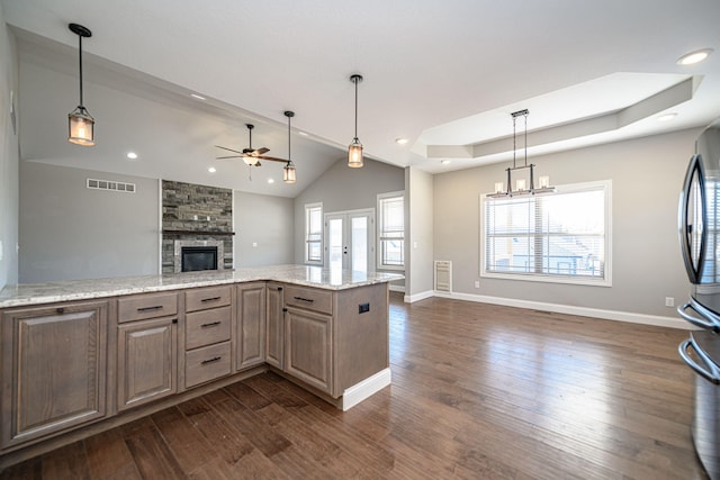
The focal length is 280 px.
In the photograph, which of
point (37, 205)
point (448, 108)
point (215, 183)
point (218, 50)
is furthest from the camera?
point (215, 183)

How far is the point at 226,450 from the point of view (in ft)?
5.45

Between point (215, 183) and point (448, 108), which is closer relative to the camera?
point (448, 108)

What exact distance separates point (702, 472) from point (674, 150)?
424 centimetres

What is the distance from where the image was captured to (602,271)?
439 centimetres

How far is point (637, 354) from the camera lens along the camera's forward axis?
3.00 metres

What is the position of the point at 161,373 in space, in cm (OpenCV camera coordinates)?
(-140, 94, 197)

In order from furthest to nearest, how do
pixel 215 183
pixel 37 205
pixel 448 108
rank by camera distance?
pixel 215 183 → pixel 37 205 → pixel 448 108

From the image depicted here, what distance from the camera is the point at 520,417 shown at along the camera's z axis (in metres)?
1.96

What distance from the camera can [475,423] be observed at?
74.9 inches

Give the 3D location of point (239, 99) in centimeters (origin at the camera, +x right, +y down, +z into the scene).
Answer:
(-126, -147, 293)

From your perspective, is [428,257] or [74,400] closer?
[74,400]

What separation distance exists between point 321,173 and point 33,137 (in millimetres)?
5507

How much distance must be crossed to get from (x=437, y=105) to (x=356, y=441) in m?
3.11

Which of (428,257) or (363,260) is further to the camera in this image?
(363,260)

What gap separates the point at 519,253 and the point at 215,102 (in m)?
5.32

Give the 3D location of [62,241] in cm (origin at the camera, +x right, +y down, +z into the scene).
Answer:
(-552, 2, 519)

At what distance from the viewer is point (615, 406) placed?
209 cm

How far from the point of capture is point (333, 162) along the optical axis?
7.81m

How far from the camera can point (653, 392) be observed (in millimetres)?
2258

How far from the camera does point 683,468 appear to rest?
1.51 metres

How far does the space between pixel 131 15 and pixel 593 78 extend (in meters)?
3.60

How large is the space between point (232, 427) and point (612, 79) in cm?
472
